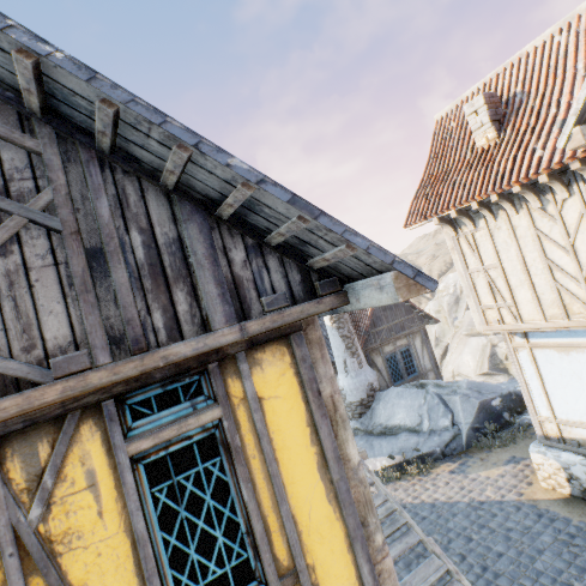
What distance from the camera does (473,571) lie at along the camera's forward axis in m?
8.07

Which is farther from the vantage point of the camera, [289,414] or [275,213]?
[289,414]

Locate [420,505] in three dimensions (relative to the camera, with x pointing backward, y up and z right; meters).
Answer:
(-10.58, -5.47, 3.27)

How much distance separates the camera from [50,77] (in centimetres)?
219

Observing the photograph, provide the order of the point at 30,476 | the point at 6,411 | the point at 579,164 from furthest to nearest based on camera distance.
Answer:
the point at 579,164, the point at 30,476, the point at 6,411

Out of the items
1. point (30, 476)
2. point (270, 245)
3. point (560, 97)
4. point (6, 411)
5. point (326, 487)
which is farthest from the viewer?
point (560, 97)

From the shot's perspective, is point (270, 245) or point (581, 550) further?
point (581, 550)

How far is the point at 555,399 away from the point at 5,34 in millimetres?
11120

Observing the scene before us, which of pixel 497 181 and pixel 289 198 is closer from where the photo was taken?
pixel 289 198

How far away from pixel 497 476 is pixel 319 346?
9823 mm

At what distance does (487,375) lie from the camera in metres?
37.1

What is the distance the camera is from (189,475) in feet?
9.77

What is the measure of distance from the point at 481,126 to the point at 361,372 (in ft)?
33.1

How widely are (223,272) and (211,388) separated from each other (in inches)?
37.3

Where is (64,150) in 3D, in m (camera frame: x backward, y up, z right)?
(-2.63, 1.03, -1.66)

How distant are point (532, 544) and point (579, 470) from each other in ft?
6.50

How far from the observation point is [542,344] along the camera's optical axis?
9.02 metres

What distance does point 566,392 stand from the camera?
8913 millimetres

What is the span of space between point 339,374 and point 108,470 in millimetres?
14016

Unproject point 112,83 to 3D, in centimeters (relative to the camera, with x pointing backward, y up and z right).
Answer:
(-219, 128, -110)

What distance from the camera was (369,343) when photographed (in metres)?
16.9

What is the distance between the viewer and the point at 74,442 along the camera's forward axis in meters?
2.66

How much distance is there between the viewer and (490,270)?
895 centimetres
